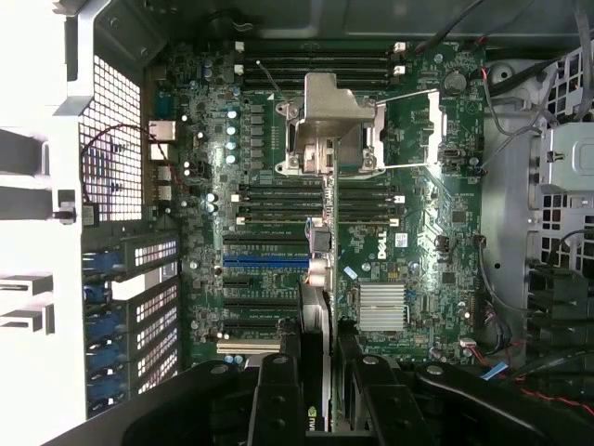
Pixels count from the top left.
i wonder if the small heatsink is wider than 2.3 cm
Reply YES or NO.
Answer: YES
Not the pixel distance, the real one: how far is the processor socket @ (x=356, y=158) from the small heatsink @ (x=382, y=308)? I need it in centimeters. Tell me briefly.
Answer: That's roughly 14.3 cm.
I'm trying to figure out if the small heatsink or the gpu is closer to the camera. Which? Tell me briefly.
Answer: Going with the gpu.
need distance the motherboard @ (x=418, y=231) to the gpu @ (x=316, y=325)
I need it in centimeters. Tell me briefly.
Answer: It's about 23.1 cm.
